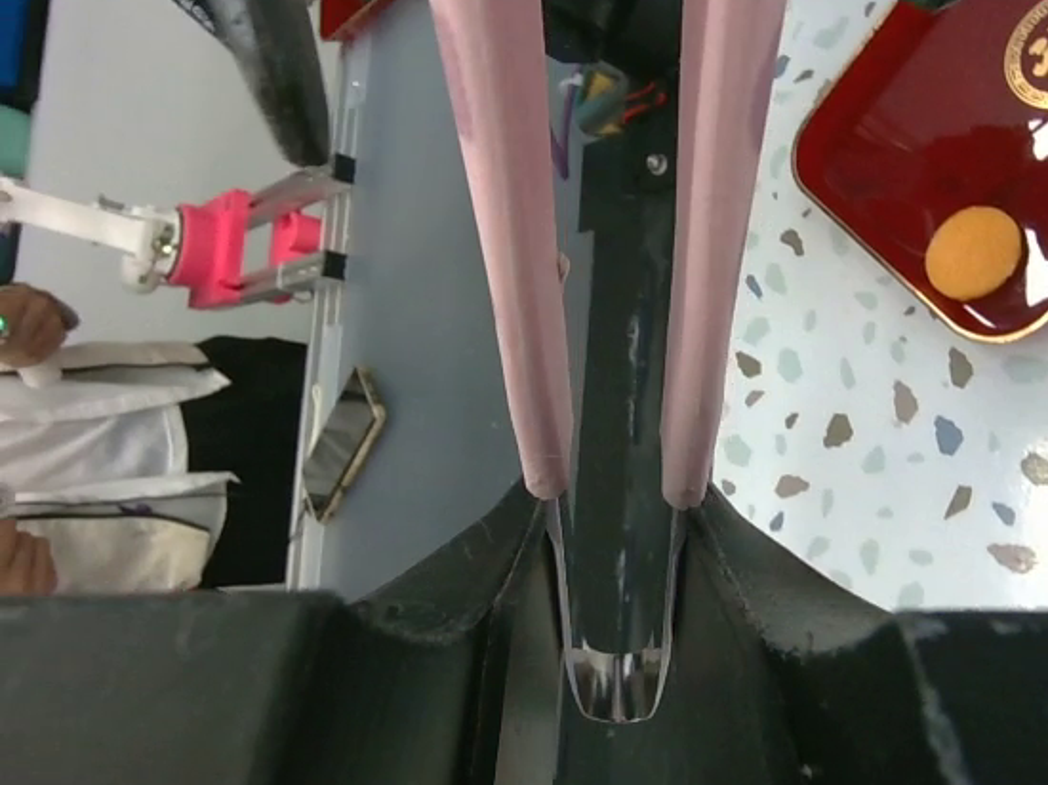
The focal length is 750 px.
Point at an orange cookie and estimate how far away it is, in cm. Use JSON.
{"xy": [976, 248], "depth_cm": 33.8}
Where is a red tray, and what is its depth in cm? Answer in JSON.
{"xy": [963, 109], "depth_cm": 35.8}
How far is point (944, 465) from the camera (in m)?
0.35
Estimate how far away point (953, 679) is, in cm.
3.2
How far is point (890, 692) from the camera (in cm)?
3.8
